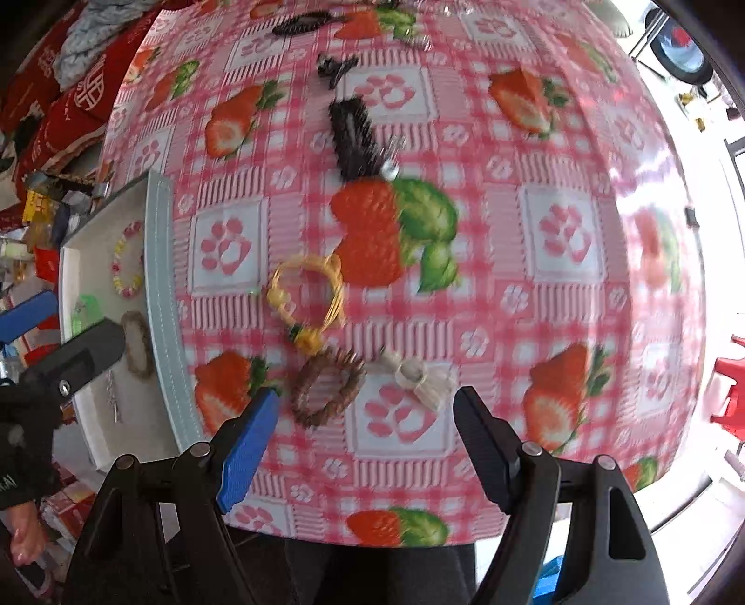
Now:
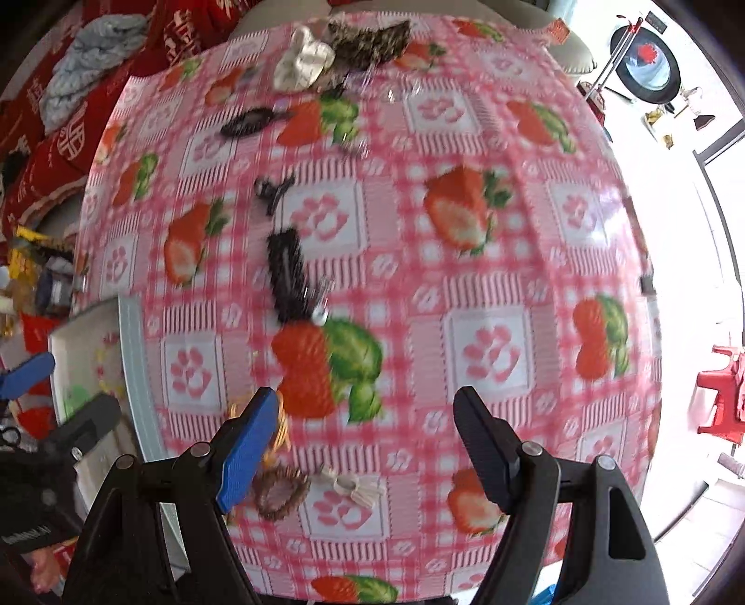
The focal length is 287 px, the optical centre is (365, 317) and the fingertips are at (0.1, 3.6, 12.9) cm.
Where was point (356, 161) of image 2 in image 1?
[419, 52]
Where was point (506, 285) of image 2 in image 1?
[573, 172]
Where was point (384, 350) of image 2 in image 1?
[460, 211]
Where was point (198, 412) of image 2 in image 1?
[229, 291]
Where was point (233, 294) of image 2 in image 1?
[286, 158]
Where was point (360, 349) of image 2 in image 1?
[434, 208]
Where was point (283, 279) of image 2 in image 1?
[348, 138]
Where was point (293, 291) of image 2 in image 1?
[359, 148]
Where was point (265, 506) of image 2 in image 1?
[302, 409]
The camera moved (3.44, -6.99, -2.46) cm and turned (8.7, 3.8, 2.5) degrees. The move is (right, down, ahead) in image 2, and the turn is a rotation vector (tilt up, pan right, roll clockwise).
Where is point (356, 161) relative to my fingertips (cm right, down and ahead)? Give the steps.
In image 1: (419, 52)
Lens distortion: too large to triangulate
Depth ≈ 23.2 cm
Right of the camera ≈ -0.8 cm
Down from the camera ≈ -14.2 cm
Offset = (right, down, depth) - fingertips = (-0.8, -14.2, 23.2) - (0.1, 3.6, 12.9) = (-0.9, -17.8, 10.3) cm
Between the fingers? no
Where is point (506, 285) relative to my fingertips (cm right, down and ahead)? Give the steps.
In image 1: (573, 172)
Lens distortion: too large to triangulate
Depth ≈ 21.1 cm
Right of the camera ≈ 11.4 cm
Down from the camera ≈ -2.6 cm
Offset = (right, down, depth) - fingertips = (11.4, -2.6, 21.1) - (0.1, 3.6, 12.9) = (11.3, -6.2, 8.2) cm
Between the fingers? no
